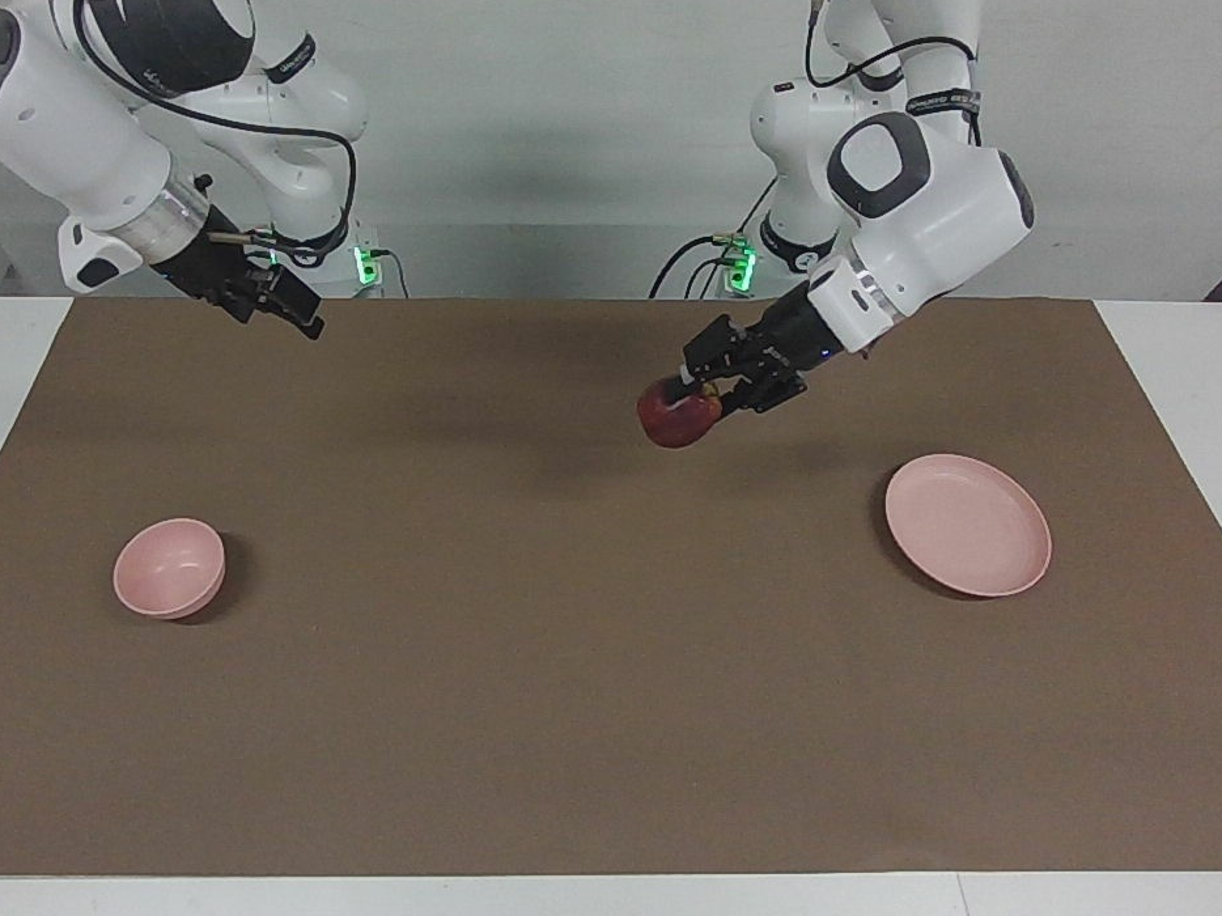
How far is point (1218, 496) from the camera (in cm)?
104.8
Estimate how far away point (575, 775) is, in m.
0.830
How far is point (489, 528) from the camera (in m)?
1.004
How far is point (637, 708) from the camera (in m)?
0.872
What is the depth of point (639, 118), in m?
1.696
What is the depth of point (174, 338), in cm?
118.5
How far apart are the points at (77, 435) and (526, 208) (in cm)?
113.8
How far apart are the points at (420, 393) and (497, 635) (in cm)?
37.8
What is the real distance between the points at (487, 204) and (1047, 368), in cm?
119.6
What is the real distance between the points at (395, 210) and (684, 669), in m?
1.359
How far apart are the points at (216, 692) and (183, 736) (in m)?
0.052
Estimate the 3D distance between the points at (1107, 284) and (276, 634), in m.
2.244
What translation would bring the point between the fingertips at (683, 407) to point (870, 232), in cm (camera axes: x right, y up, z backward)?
13.7, 14.6, 14.1
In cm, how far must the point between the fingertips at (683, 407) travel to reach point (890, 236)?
25.6
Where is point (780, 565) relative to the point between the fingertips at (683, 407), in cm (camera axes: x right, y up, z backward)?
14.3, -18.6, -13.7
